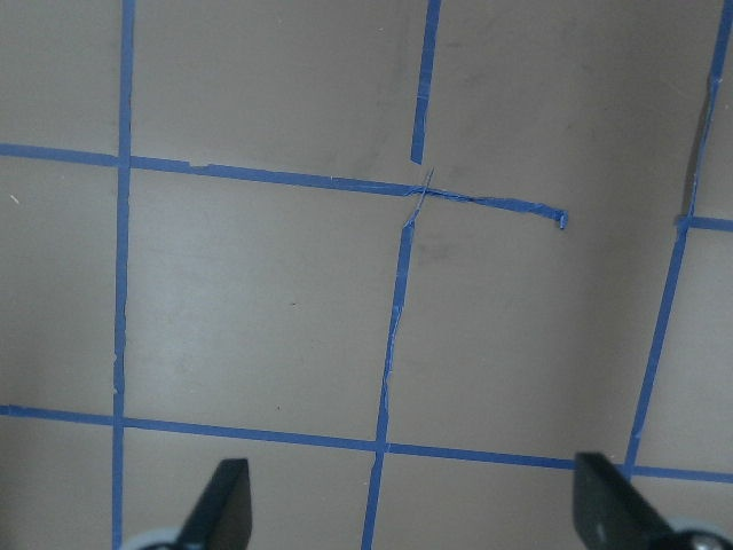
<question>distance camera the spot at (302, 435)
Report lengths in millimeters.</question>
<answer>about 496 millimeters</answer>
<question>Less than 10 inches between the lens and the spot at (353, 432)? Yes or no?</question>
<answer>no</answer>
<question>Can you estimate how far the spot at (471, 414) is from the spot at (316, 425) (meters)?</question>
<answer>about 0.144 meters</answer>
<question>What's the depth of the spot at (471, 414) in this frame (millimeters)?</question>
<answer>about 493 millimeters</answer>
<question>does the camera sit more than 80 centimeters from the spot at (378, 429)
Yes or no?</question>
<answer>no</answer>
